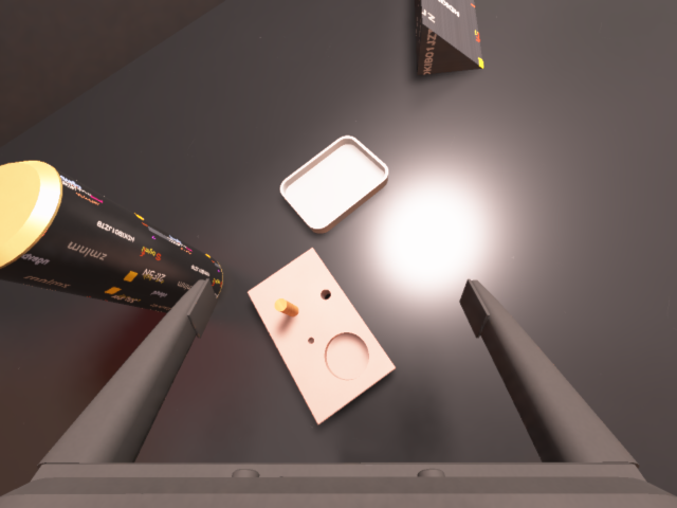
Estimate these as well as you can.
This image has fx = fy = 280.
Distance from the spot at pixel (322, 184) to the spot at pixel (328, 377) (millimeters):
157 mm
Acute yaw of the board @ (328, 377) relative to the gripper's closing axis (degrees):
56°
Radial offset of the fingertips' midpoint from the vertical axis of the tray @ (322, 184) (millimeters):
118 mm
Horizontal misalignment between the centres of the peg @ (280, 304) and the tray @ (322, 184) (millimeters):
115 mm
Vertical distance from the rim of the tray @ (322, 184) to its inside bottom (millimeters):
8 mm
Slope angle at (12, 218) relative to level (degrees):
0°
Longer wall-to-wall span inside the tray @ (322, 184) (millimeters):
79 mm
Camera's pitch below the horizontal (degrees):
68°
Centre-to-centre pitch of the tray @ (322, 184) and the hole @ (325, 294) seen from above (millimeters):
100 mm
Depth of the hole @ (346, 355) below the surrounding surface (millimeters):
7 mm
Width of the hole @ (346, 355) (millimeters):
30 mm
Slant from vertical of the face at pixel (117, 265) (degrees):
0°
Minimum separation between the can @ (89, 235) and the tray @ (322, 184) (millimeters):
78 mm
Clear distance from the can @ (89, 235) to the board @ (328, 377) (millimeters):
29 mm
